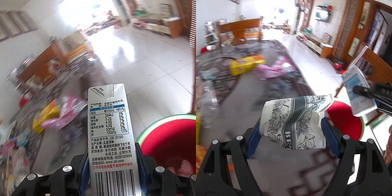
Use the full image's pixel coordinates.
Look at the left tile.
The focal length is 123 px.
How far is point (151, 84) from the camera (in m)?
1.373
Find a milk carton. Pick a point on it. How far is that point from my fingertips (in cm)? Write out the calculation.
Where the fingertips would meet: pixel (114, 149), depth ≈ 12.9 cm
Milk carton: pixel (111, 141), depth ≈ 9.5 cm
Ahead = object depth - fingertip depth = 9.5 - 12.9 = -3.4 cm
Right of the fingertips ≈ -0.3 cm
Down from the fingertips ≈ -1.7 cm
Total distance = √(ahead² + right² + down²) = √((-3.4)² + (-0.3)² + (-1.7)²) = 3.8 cm
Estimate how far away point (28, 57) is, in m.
1.360
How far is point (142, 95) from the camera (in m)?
1.342
